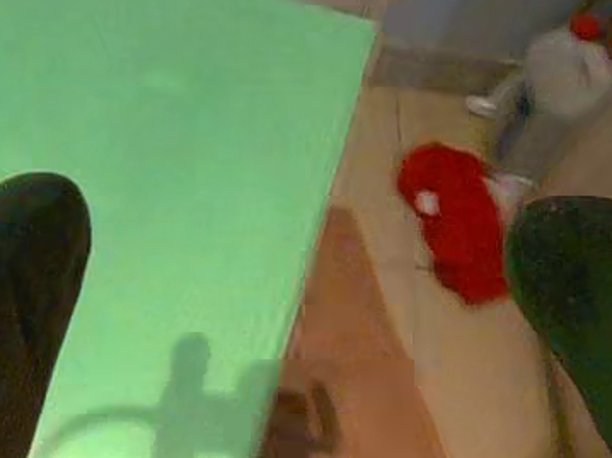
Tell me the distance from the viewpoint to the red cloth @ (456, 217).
99.5 cm.
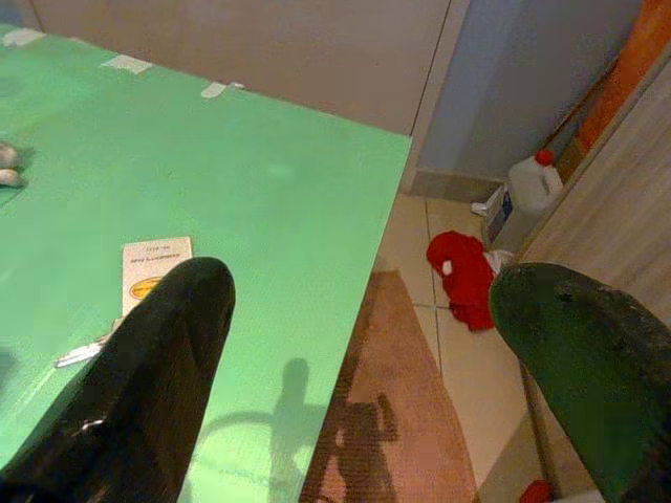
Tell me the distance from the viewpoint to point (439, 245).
101.4 cm.
